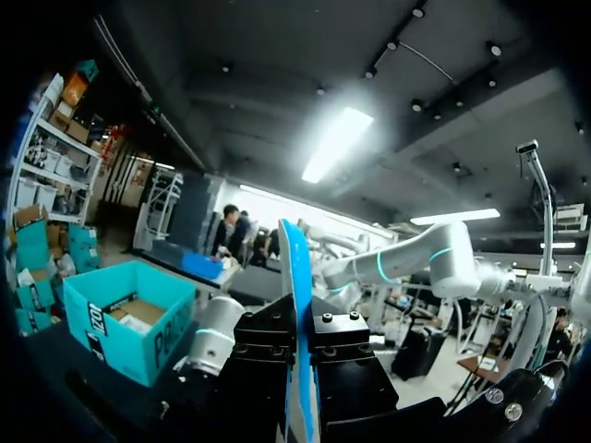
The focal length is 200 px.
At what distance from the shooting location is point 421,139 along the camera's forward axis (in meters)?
1.705

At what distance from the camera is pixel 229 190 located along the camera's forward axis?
4860mm

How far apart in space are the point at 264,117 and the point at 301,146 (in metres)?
0.852

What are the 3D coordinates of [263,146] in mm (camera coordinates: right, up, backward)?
(-750, 1613, -3619)

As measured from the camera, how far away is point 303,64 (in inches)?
60.87

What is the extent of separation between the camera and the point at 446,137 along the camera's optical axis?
57.39 inches

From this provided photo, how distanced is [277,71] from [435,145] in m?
1.987

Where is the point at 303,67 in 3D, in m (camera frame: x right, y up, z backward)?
(0.023, 1.730, -1.599)

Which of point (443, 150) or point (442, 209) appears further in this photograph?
point (442, 209)

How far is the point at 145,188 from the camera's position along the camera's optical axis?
10.361 feet

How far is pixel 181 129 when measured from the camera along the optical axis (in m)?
2.743

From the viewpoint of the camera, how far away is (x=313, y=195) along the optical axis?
4.899m

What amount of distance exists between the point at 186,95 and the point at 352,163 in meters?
3.226

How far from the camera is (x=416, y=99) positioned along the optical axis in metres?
1.476

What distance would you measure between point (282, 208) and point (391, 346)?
4.013 meters

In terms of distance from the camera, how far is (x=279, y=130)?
295.1 centimetres

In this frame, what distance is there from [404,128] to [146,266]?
276.3 centimetres

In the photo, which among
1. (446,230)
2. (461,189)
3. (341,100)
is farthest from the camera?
(461,189)

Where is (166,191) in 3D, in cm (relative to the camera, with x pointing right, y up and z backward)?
(-282.9, 74.8, -335.1)

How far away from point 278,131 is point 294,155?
73.1 cm

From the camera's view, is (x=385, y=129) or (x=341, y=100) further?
(x=385, y=129)

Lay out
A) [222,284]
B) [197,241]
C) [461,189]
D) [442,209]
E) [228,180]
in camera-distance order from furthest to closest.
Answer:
[228,180]
[442,209]
[461,189]
[197,241]
[222,284]

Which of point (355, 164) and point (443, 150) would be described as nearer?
point (443, 150)
